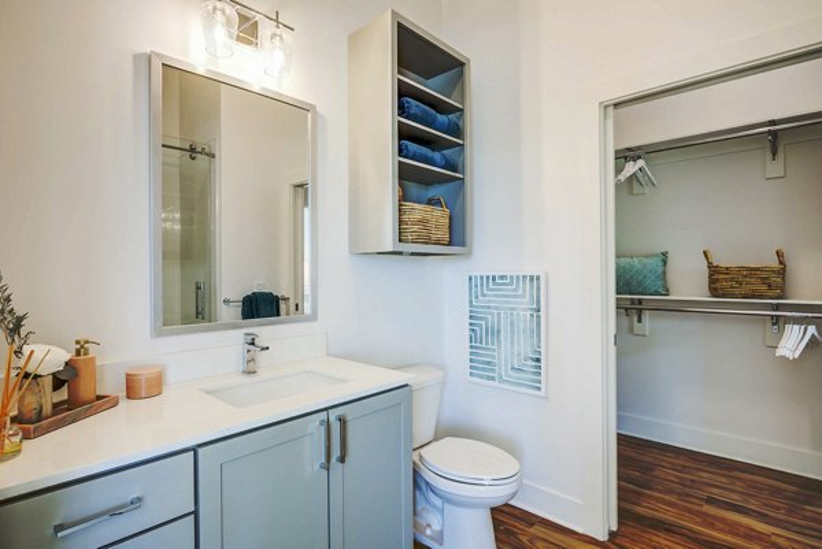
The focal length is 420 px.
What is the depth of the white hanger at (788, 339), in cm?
237.1
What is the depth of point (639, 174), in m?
2.931
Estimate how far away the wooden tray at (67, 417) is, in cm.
107.1
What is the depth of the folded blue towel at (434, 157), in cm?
205.9
